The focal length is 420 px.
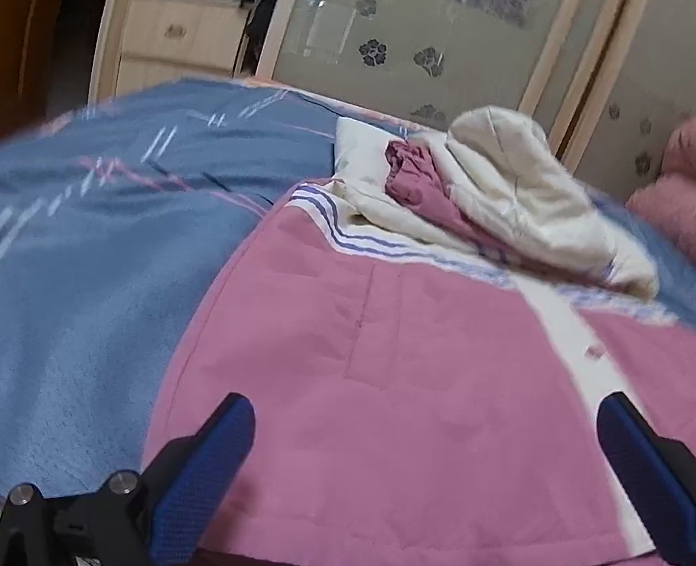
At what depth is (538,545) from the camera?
157 millimetres

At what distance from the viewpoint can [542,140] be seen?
449 mm

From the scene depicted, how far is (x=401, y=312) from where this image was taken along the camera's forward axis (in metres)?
0.290

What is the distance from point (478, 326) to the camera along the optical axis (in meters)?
0.298

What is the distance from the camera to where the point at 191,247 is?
0.292 metres

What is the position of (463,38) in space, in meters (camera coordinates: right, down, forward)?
(0.299, -0.696, 1.006)

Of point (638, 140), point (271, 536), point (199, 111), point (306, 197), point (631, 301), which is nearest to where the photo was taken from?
point (271, 536)

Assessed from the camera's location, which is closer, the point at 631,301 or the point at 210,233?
the point at 210,233

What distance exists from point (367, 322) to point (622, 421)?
191mm

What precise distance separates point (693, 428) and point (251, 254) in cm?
37.8

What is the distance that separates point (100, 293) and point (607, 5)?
4.700 feet

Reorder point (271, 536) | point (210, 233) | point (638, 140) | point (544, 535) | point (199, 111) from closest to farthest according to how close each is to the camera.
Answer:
point (271, 536)
point (544, 535)
point (210, 233)
point (199, 111)
point (638, 140)

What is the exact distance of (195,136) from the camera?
482mm

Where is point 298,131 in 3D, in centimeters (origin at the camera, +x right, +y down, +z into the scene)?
(-7.8, -22.1, 58.9)

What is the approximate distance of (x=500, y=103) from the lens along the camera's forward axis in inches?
43.27

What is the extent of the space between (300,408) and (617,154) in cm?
140.4

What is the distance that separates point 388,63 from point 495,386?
3.523ft

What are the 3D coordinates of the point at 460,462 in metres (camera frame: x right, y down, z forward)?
(0.054, 0.091, 0.191)

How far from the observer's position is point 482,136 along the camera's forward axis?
1.467ft

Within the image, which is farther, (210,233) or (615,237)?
(615,237)

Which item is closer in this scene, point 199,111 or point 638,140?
point 199,111

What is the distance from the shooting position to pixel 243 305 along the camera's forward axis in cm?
24.0

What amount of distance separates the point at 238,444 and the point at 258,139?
0.484 m
